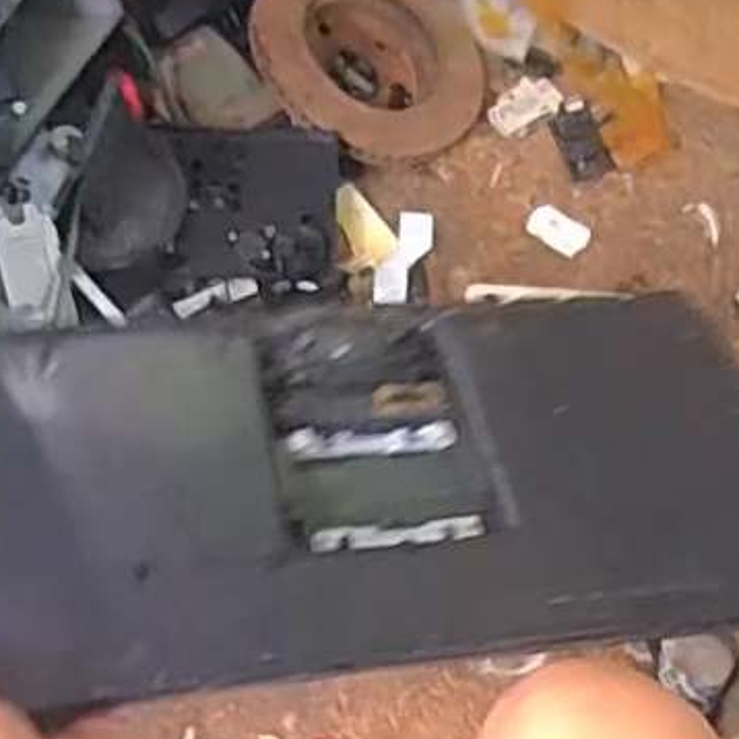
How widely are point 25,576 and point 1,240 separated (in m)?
0.486

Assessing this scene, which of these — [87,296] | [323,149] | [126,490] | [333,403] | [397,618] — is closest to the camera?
[397,618]

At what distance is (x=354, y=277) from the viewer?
1.117 meters

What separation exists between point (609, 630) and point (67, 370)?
324 mm

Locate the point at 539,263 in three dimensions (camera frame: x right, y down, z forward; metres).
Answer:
(0.170, -0.106, 1.187)

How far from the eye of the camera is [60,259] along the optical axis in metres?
1.005

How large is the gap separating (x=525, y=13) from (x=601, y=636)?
93.4 centimetres

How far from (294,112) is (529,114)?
270mm

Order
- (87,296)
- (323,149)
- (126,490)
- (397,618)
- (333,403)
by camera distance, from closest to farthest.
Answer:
(397,618) < (126,490) < (333,403) < (87,296) < (323,149)

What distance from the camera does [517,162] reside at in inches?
49.03

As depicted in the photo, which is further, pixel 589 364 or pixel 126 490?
pixel 589 364

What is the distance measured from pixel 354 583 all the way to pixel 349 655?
0.145 feet

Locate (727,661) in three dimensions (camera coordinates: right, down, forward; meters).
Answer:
(0.283, 0.231, 0.930)

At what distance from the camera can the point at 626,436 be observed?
625 millimetres

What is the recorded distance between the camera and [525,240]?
1.197m

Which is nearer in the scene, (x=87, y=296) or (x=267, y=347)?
(x=267, y=347)

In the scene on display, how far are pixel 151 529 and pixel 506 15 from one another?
898 mm

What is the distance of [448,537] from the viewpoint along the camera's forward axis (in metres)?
0.585

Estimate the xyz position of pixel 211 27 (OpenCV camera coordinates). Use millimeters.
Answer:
(-161, -349, 1229)

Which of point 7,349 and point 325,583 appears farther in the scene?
point 7,349

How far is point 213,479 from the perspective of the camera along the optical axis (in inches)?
23.52

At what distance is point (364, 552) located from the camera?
1.812 ft

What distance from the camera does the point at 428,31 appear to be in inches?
49.89
